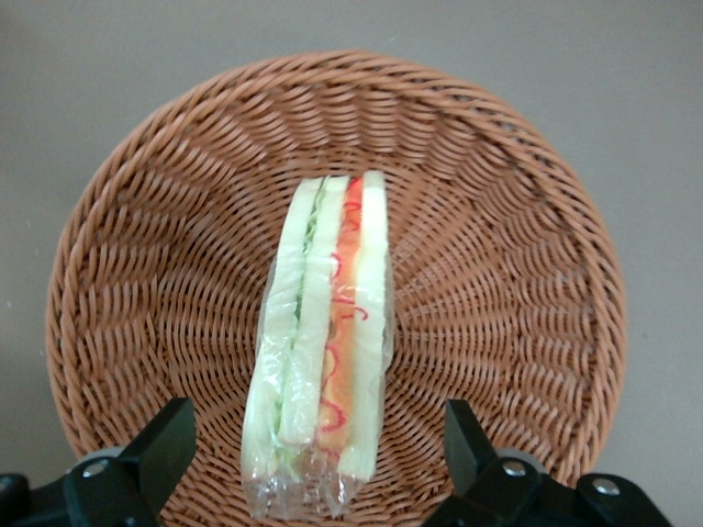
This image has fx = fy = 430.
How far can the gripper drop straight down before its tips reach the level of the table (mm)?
106 millimetres

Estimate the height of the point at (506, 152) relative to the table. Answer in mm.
55 millimetres

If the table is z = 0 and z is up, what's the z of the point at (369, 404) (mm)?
115 millimetres

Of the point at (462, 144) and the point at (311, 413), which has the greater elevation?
The point at (311, 413)

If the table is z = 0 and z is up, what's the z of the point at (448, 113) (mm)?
53 millimetres

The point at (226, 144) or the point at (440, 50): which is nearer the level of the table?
The point at (440, 50)

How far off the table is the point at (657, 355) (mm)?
0 millimetres

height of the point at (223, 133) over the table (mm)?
38 millimetres

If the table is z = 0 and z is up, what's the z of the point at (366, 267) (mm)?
77 millimetres

